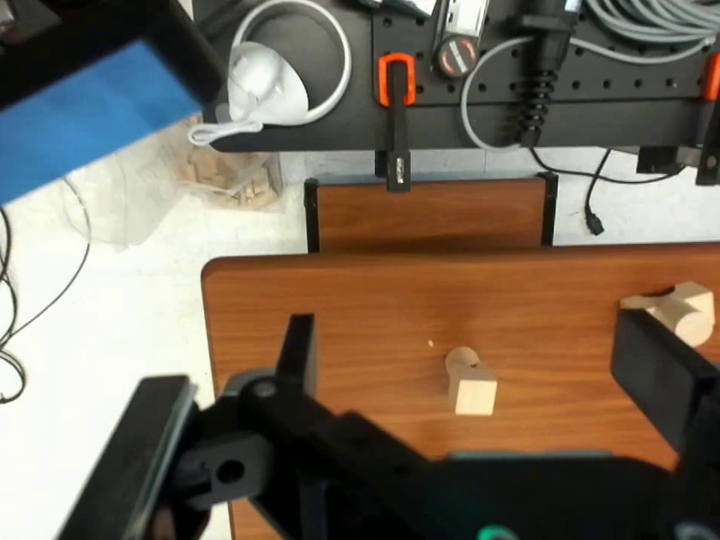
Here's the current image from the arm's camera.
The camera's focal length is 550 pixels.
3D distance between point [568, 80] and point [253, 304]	31.9 centimeters.
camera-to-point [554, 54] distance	41.0 centimeters.
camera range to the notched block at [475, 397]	44.5 centimeters.
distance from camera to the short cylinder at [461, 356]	47.5 centimeters.
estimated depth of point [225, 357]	48.6 centimeters.
